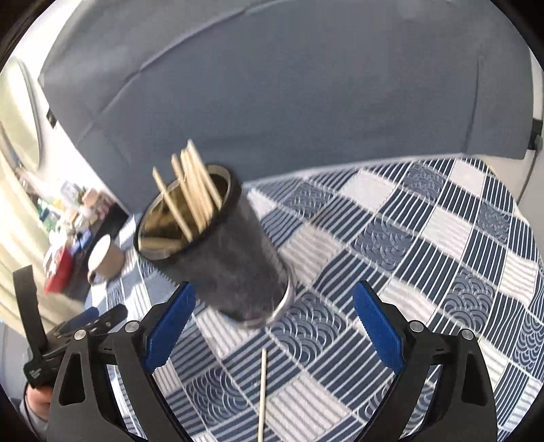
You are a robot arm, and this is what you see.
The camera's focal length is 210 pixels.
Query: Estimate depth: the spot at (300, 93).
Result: Approx. 0.268 m
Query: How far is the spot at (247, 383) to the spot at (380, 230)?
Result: Approx. 0.261 m
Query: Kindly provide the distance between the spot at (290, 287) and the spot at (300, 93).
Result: Approx. 0.278 m
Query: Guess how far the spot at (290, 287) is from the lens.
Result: Approx. 0.251 m
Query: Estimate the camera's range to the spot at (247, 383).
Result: Approx. 0.190 m
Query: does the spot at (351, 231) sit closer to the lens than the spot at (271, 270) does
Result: No
